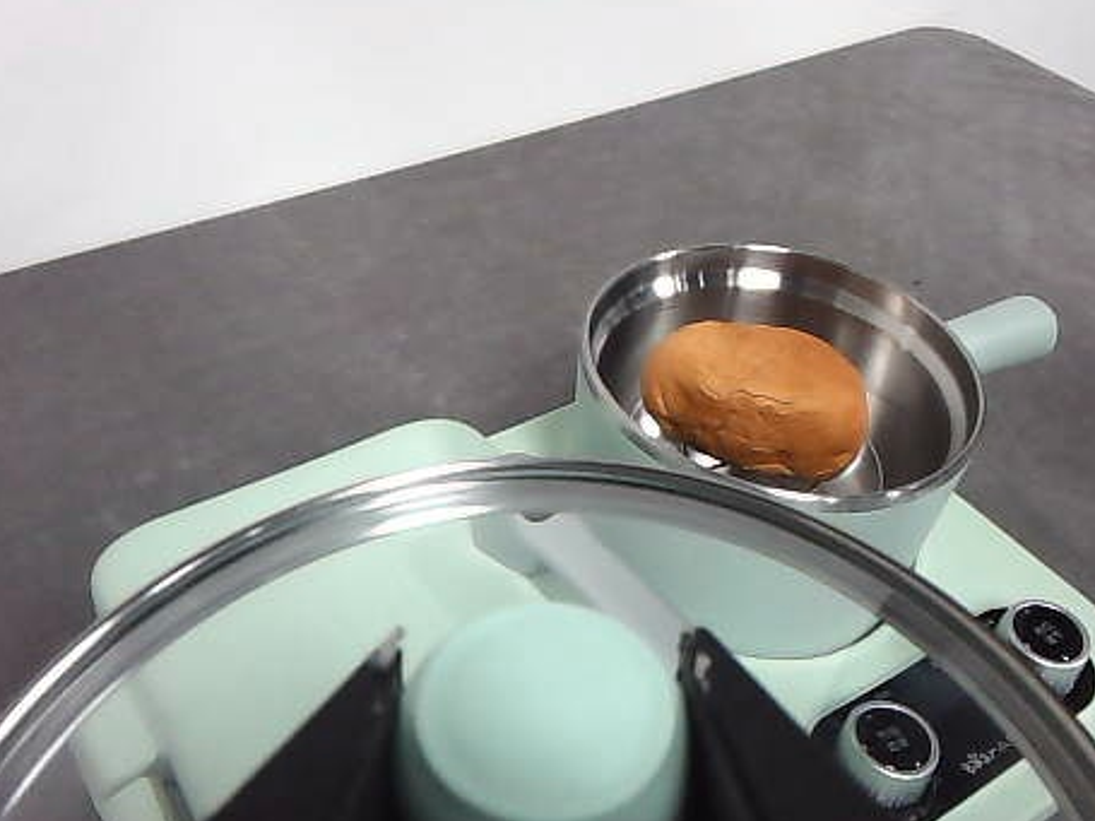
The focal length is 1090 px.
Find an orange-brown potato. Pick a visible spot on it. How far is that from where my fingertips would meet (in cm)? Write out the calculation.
Where the fingertips would meet: pixel (551, 675), depth ≈ 12.3 cm
Orange-brown potato: pixel (754, 396), depth ≈ 42.1 cm
Forward = object depth - fingertip depth = 42.1 - 12.3 = 29.8 cm
Right of the fingertips ≈ 8.1 cm
Down from the fingertips ≈ -3.6 cm
Distance = sqrt(forward^2 + right^2 + down^2) = sqrt(29.8^2 + 8.1^2 + (-3.6)^2) = 31.1 cm
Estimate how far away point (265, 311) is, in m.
0.66
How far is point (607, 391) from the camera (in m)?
0.41
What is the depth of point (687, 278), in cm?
47.3
